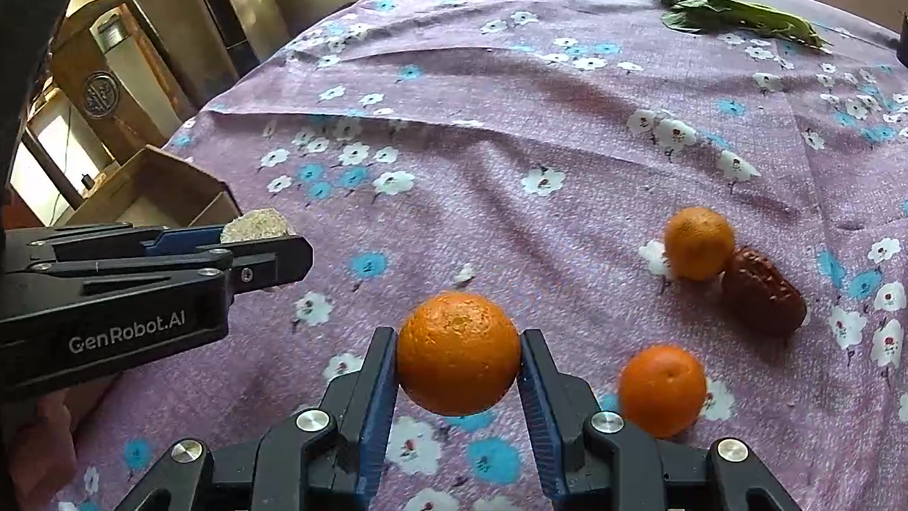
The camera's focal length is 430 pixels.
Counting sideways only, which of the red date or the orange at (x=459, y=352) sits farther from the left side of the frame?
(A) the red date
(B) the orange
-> A
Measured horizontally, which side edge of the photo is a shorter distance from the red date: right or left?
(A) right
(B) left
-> A
